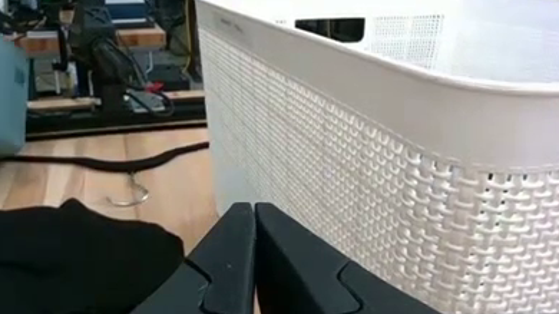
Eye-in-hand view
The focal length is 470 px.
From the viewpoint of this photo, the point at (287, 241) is 8.4 cm away.
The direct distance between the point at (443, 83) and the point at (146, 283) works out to 26.3 cm.
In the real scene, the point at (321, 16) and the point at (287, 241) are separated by 42.5 cm, point to point.
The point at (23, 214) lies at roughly 35.3 cm from the camera.
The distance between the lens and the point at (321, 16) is 47.7 cm.
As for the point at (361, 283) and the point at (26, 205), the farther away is the point at (26, 205).
